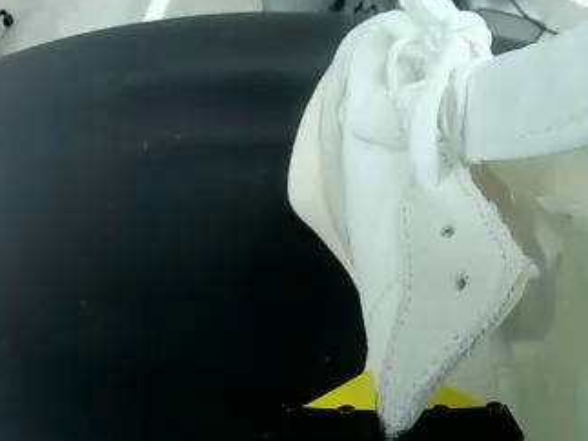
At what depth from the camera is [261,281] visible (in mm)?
218

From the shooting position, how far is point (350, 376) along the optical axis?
199 mm

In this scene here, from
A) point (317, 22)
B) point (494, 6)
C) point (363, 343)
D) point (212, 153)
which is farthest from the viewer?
point (494, 6)

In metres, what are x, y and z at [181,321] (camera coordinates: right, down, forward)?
(-0.069, 0.058, 0.216)

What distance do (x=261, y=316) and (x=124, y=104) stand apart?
0.18m

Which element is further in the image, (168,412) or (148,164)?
(148,164)

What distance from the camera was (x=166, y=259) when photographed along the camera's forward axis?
0.23 m

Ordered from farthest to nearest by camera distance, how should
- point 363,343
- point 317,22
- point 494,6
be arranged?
point 494,6
point 317,22
point 363,343

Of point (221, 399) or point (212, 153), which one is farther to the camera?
point (212, 153)

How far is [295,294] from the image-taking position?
21.4 centimetres

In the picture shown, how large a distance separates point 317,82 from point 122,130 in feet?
0.47

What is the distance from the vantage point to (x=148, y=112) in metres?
0.26

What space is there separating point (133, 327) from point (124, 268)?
0.118 feet

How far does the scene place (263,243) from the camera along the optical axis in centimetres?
22.4

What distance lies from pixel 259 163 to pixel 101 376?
0.17 meters

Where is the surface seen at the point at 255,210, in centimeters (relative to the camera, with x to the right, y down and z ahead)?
(-2.3, -0.6, 22.9)

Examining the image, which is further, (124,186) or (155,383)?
(124,186)

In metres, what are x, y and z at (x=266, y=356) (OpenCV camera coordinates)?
(-0.018, 0.075, 0.207)

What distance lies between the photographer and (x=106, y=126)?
25.7cm

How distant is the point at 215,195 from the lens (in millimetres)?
234

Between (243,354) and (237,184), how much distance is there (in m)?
0.10

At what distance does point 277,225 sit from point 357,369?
0.306ft

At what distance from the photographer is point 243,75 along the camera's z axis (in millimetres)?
255
